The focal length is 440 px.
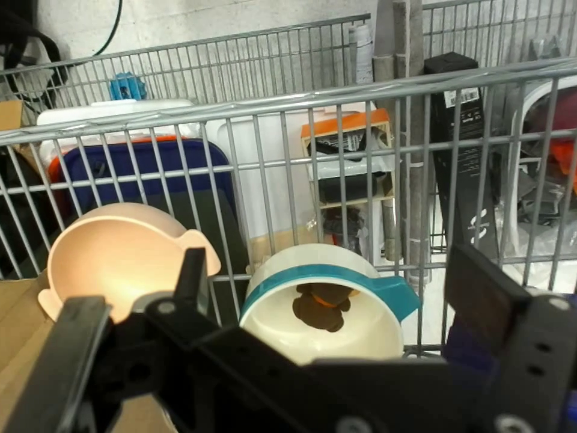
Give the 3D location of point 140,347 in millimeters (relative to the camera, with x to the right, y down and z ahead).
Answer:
(-36, 32, 104)

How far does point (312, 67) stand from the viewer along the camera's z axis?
0.885 meters

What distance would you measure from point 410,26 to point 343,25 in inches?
5.31

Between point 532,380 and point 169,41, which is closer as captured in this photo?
point 532,380

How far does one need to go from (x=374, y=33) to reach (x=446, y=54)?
0.135 metres

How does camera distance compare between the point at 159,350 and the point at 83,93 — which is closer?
the point at 159,350

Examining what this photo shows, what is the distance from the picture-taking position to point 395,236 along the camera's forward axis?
93.5 centimetres

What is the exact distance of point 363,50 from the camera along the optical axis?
2.631ft

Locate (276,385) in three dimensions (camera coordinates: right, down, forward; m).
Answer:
(-0.002, 0.030, 0.079)

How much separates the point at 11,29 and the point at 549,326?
0.989m

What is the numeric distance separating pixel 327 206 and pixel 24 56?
0.743m

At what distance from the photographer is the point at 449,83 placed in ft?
0.985

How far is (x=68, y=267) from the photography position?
33.2 centimetres

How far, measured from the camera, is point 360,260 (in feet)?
1.143

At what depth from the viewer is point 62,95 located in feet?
3.144

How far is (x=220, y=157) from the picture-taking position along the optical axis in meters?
0.716

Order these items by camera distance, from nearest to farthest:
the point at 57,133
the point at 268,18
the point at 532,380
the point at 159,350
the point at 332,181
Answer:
the point at 532,380
the point at 159,350
the point at 57,133
the point at 332,181
the point at 268,18
